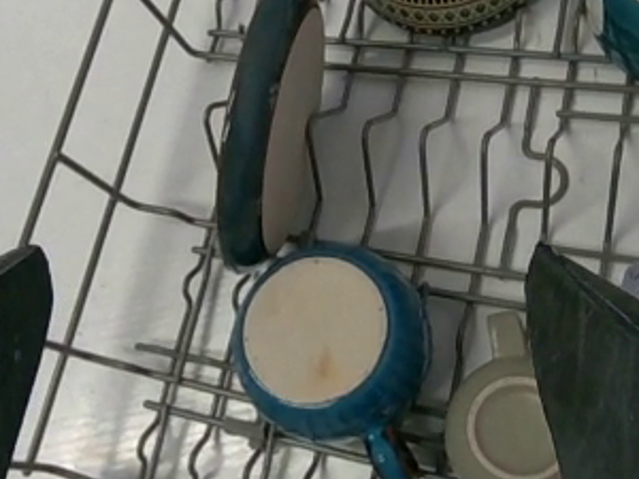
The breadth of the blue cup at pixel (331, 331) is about 3 inches.
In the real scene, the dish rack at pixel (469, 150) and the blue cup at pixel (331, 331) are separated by 5 inches, point to point.
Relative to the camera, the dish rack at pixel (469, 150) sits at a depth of 17 inches.
